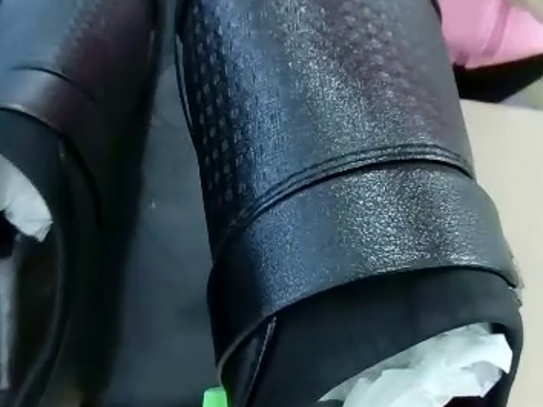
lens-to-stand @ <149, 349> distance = 26.0cm
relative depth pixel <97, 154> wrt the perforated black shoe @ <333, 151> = 8.3cm
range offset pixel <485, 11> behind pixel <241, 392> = 32.1cm
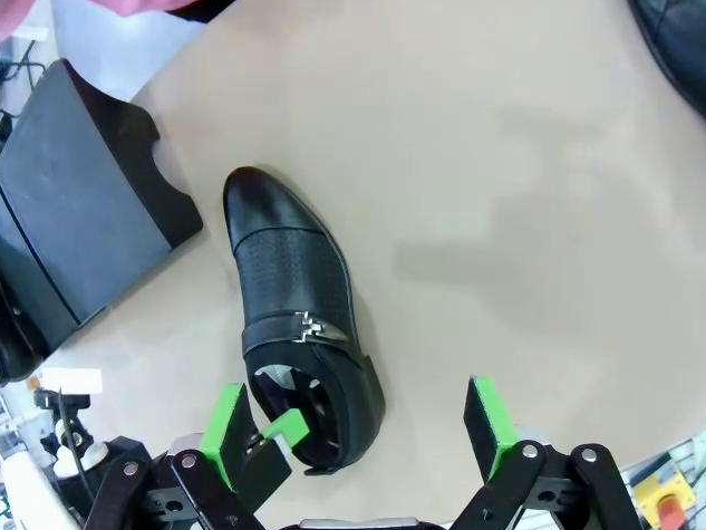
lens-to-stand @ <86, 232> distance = 36.9cm
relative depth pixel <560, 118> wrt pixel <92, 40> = -132.4cm
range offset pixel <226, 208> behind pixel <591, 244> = 7.2cm
